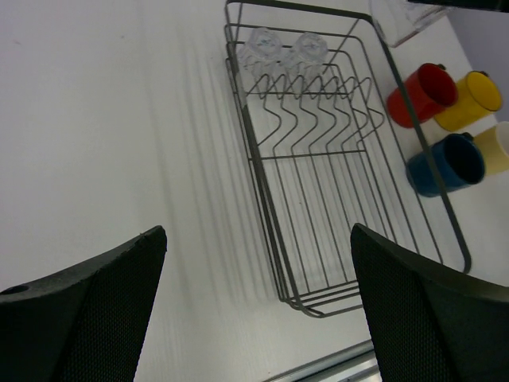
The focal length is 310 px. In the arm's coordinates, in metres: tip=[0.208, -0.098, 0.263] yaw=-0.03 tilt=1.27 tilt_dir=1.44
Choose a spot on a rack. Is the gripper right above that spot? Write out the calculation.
Rack: at (326, 150)
Where the gripper would land: (189, 281)
Gap right in the picture ≈ 0.201 m
Gap up in the picture ≈ 0.210 m
Picture right, in the arm's axes = (cos(yaw), sin(yaw)) = (cos(-0.03), sin(-0.03)) = (1.000, -0.030)
Picture up, in the arm's axes = (-sin(yaw), cos(yaw)) = (0.030, 1.000)
Move = gap right × picture right + gap up × picture up = 0.201 × (1.000, -0.030) + 0.210 × (0.030, 1.000) = (0.207, 0.204) m
Target = tip + move = (0.208, -0.098) + (0.207, 0.204) = (0.415, 0.106) m
Length of the move = √(0.207² + 0.204²) = 0.291 m
Lined up (within 0.02 m)? 0.291 ≥ 0.02, so no
